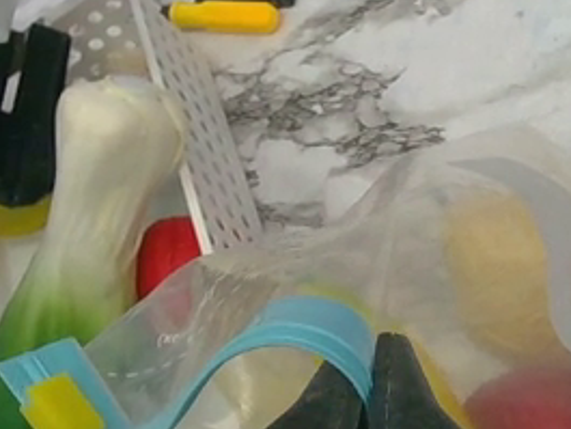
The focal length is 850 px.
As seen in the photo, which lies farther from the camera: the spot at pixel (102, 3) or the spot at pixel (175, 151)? spot at pixel (102, 3)
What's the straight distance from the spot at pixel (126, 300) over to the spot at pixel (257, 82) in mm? 176
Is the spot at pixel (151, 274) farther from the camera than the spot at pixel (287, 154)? no
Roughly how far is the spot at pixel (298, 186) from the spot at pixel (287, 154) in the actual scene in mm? 24
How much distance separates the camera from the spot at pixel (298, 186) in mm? 498
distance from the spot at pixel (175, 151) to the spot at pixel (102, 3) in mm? 148
